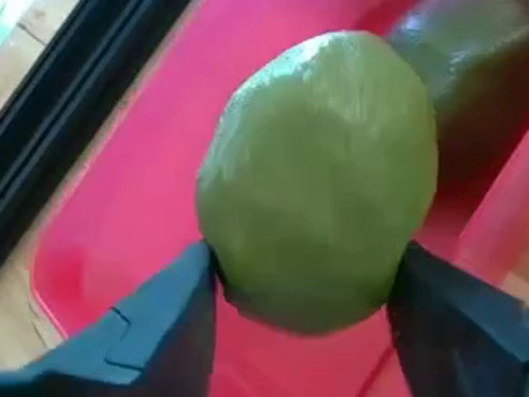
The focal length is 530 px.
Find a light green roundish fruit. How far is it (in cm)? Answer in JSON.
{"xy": [318, 174], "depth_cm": 9.0}
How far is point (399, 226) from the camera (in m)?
0.092
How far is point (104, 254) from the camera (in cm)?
18.2
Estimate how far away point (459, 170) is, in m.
0.171
